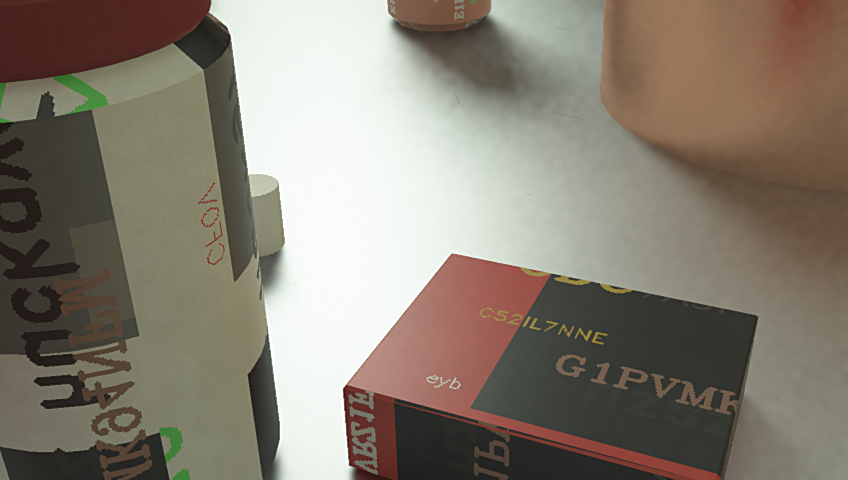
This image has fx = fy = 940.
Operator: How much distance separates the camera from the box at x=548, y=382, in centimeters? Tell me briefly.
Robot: Around 22.3 cm.
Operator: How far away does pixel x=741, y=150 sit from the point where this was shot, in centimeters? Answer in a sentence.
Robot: It's about 37.0 cm away.
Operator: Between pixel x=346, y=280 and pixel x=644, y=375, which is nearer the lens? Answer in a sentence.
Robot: That would be pixel x=644, y=375.
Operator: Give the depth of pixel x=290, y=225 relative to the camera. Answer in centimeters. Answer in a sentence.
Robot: That's 34.7 cm.
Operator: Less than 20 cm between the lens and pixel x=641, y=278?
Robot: No
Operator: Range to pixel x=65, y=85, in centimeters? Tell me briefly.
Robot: 15.8 cm, roughly.
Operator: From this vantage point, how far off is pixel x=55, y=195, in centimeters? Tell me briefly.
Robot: 16.2 cm from the camera.
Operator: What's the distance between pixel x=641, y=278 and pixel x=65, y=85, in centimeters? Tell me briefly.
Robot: roughly 20.5 cm
